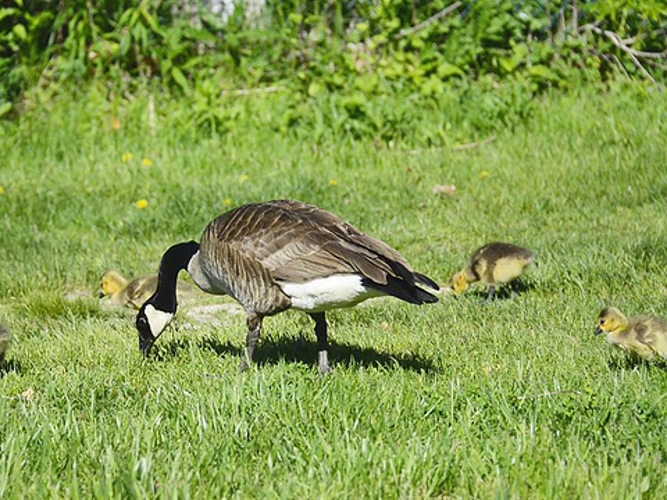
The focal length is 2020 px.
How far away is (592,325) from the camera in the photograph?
12.4 m

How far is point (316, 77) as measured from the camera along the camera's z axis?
2409 cm

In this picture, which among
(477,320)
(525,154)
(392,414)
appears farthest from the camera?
(525,154)

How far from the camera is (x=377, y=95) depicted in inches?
931

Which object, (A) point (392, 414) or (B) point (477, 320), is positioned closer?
(A) point (392, 414)

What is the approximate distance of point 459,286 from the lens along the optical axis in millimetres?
14400

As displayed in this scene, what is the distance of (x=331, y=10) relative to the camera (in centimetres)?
2514

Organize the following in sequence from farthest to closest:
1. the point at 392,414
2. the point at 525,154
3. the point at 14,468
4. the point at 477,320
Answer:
the point at 525,154 > the point at 477,320 > the point at 392,414 > the point at 14,468

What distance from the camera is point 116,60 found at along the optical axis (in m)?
24.6

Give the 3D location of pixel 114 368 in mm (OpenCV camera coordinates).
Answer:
(-1219, 662, 11208)

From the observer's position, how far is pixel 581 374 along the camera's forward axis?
1031 centimetres

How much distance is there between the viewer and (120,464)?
7558mm

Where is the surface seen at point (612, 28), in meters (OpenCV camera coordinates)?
(3.34, -2.66, 24.23)

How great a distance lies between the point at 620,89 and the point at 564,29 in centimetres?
142

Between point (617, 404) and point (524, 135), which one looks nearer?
point (617, 404)

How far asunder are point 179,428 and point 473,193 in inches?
445

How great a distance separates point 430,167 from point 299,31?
4.45 metres

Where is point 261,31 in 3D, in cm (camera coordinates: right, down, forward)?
(-87, -267, 2460)

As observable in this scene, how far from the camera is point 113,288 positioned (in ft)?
48.6

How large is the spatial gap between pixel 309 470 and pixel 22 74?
56.1 ft

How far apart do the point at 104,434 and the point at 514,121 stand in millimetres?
14601

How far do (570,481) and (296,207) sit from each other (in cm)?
411

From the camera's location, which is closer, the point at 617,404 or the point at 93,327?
the point at 617,404
